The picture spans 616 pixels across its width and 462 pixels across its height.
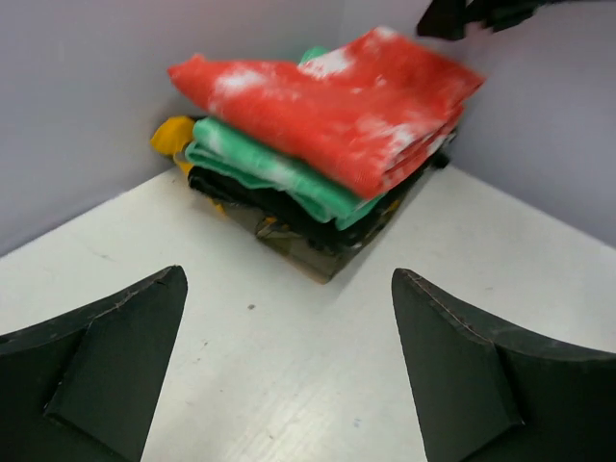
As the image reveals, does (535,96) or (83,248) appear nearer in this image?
(83,248)

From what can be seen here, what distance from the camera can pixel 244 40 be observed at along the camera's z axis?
1.574 ft

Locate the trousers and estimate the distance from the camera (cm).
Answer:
[327,106], 35.4 cm

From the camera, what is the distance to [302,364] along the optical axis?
33.2cm

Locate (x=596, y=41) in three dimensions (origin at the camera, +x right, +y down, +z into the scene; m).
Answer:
(0.344, -0.225, 0.437)

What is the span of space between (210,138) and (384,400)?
0.28 meters

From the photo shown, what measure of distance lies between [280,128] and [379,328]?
0.687 ft

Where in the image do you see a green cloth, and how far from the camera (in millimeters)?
(279,173), 336 millimeters

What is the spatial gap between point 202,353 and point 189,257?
107 millimetres

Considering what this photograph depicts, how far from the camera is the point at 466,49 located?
520mm

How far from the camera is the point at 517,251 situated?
464 millimetres

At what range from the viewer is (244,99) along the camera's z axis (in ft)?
1.11

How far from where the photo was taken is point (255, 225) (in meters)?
0.42

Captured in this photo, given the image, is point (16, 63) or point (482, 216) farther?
point (482, 216)

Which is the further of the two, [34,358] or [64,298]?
[64,298]

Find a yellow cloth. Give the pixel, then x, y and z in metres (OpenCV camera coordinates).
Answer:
[171,133], at (-0.151, -0.118, 0.440)

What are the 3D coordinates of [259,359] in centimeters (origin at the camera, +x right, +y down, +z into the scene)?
(-3.6, 10.9, 33.0)

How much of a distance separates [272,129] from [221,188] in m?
0.10

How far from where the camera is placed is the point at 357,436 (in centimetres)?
29.9

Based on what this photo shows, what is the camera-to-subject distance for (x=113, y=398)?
3.74 inches
